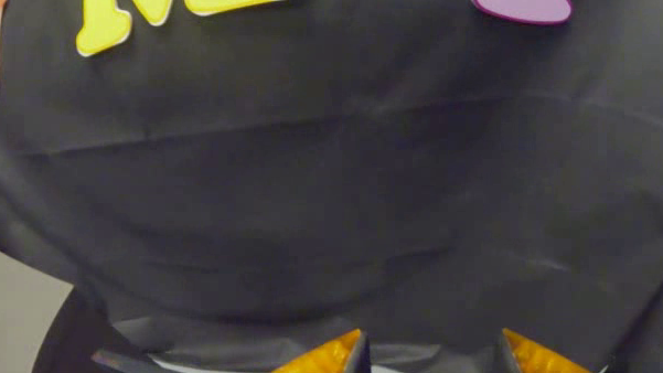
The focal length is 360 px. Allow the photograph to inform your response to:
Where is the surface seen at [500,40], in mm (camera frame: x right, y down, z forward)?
(190, -209, 362)

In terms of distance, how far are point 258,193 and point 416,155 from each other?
240mm

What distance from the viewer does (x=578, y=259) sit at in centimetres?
48.6

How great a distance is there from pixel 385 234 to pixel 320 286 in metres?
0.19

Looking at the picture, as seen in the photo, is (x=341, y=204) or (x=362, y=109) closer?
(x=362, y=109)

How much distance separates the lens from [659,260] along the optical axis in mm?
368

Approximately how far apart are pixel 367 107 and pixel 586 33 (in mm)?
308

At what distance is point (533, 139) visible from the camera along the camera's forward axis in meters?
0.43

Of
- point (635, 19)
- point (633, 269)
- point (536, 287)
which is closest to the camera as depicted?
point (635, 19)

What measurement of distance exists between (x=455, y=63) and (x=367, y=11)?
5.08 inches

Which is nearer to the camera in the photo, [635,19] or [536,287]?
[635,19]

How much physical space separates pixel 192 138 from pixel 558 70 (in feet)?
1.66

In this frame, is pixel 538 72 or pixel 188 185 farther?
pixel 188 185

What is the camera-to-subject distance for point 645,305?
0.40m

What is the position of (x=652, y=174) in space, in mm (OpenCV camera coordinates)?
(433, -24, 342)

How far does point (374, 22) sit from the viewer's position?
0.36m

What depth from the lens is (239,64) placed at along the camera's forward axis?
40.4 centimetres

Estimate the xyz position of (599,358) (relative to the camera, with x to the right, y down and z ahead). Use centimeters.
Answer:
(50.4, 40.6, 47.7)

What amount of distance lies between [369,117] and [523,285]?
18.15 inches

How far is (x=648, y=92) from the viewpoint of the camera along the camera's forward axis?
30.5 cm

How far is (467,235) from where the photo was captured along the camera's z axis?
556 millimetres

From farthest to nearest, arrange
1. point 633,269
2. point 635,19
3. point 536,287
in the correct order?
point 536,287 > point 633,269 > point 635,19

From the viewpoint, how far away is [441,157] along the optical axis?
47.1 centimetres
